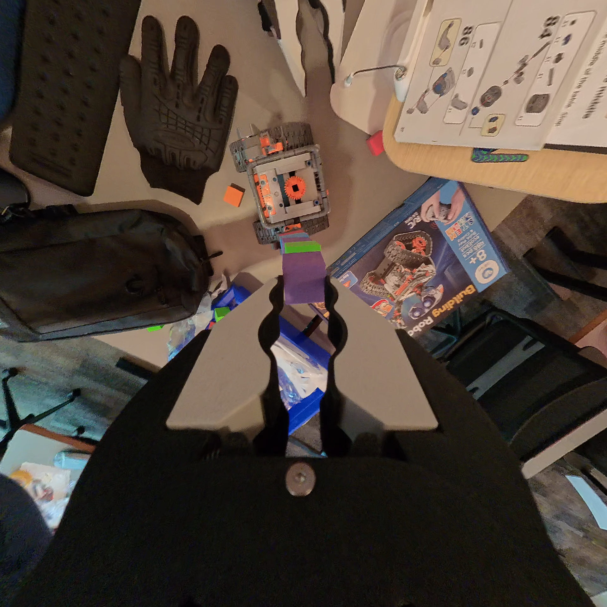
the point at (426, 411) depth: 6.6 cm
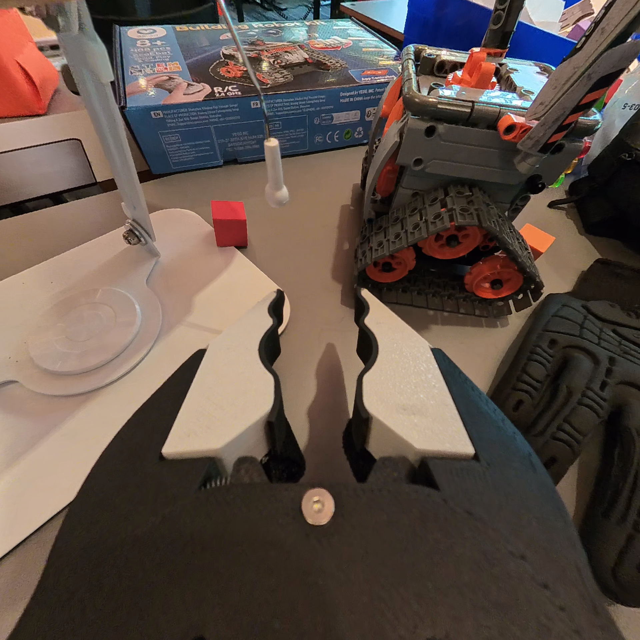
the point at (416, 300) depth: 20.7 cm
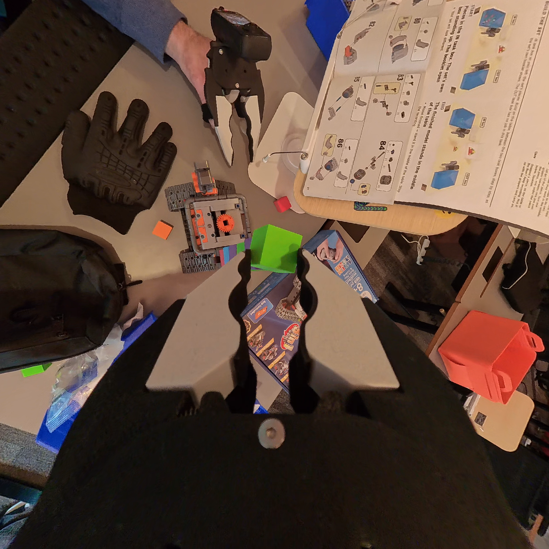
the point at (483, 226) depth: 206.6 cm
